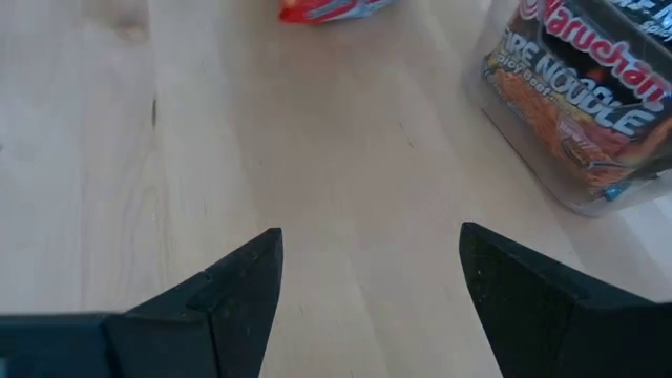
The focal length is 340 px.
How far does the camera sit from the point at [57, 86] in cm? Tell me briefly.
22.1 cm.
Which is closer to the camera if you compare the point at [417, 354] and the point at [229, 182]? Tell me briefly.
It's the point at [417, 354].
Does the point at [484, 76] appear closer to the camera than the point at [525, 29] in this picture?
No
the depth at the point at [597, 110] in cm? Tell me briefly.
It's roughly 18.0 cm from the lens.
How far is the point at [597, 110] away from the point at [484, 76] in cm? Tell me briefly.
10.0 cm or so.
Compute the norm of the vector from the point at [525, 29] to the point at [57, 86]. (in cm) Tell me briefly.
29.6 cm
